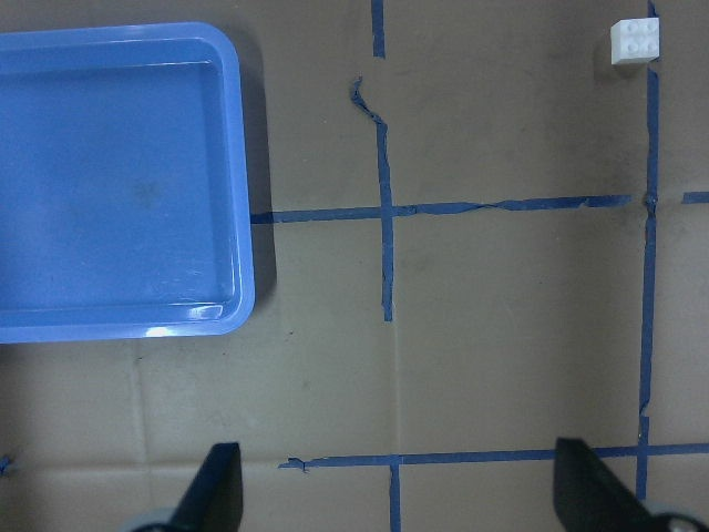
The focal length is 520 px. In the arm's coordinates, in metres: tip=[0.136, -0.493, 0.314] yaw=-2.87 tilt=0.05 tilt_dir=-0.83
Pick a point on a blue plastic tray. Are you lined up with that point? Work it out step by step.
Blue plastic tray: pixel (126, 232)
Where the gripper would land: (378, 304)
Gap right in the picture ≈ -0.232 m
Gap up in the picture ≈ 0.073 m
Picture right, in the arm's axes = (cos(yaw), sin(yaw)) = (cos(-2.87), sin(-2.87)) = (-0.963, -0.268)
Picture up, in the arm's axes = (-sin(yaw), cos(yaw)) = (0.268, -0.963)
Move = gap right × picture right + gap up × picture up = -0.232 × (-0.963, -0.268) + 0.073 × (0.268, -0.963) = (0.243, -0.008) m
Goal = tip + move = (0.136, -0.493) + (0.243, -0.008) = (0.379, -0.501) m
Distance to move = √(0.243² + (-0.008)²) = 0.243 m
Lined up (within 0.02 m)? 0.243 ≥ 0.02, so no
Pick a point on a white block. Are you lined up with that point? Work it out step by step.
White block: pixel (634, 36)
Where the gripper would land: (378, 304)
Gap right in the picture ≈ 0.216 m
Gap up in the picture ≈ 0.226 m
Picture right, in the arm's axes = (cos(yaw), sin(yaw)) = (cos(-2.87), sin(-2.87)) = (-0.963, -0.268)
Picture up, in the arm's axes = (-sin(yaw), cos(yaw)) = (0.268, -0.963)
Move = gap right × picture right + gap up × picture up = 0.216 × (-0.963, -0.268) + 0.226 × (0.268, -0.963) = (-0.147, -0.276) m
Goal = tip + move = (0.136, -0.493) + (-0.147, -0.276) = (-0.011, -0.769) m
Distance to move = √((-0.147)² + (-0.276)²) = 0.313 m
Lined up (within 0.02 m)? 0.313 ≥ 0.02, so no
